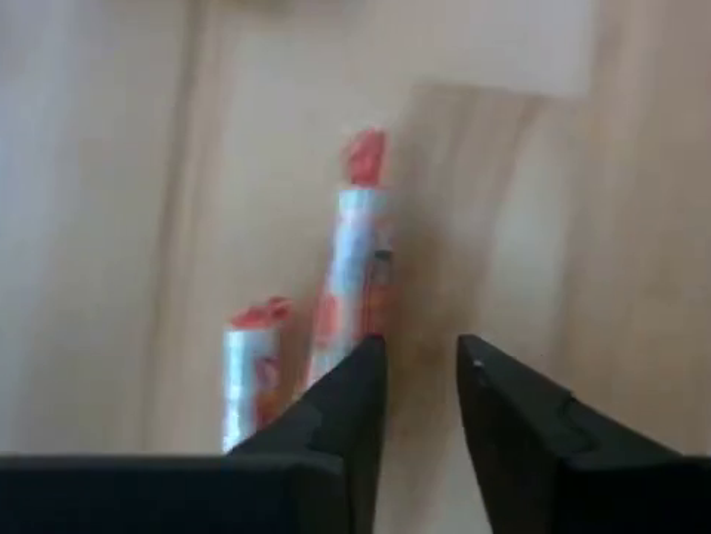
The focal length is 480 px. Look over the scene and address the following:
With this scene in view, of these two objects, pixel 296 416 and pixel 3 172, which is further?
pixel 3 172

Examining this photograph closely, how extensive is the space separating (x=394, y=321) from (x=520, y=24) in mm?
80

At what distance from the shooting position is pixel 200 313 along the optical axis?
0.399 ft

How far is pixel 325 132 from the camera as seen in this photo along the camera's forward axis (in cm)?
12.0

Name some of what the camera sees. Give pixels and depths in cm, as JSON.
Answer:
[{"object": "shorter stick", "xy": [246, 370], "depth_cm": 11.5}, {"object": "thin sticks", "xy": [351, 282], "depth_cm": 11.7}]

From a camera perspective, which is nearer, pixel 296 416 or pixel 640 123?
pixel 296 416

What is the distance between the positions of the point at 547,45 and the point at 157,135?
3.94 inches

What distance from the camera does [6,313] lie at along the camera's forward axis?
12.5 centimetres

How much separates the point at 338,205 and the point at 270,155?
21 millimetres

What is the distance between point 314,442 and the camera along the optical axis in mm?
61

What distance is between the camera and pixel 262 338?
116 mm

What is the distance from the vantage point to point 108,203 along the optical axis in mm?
124

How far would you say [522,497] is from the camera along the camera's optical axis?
0.068m

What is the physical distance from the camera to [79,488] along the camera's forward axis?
0.036 metres

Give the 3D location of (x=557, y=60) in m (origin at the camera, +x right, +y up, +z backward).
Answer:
(0.051, 0.052, -0.117)

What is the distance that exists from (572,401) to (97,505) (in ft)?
0.207

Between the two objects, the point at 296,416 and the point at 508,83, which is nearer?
the point at 296,416

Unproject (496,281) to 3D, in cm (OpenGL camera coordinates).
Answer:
(3.5, -0.3, -11.7)
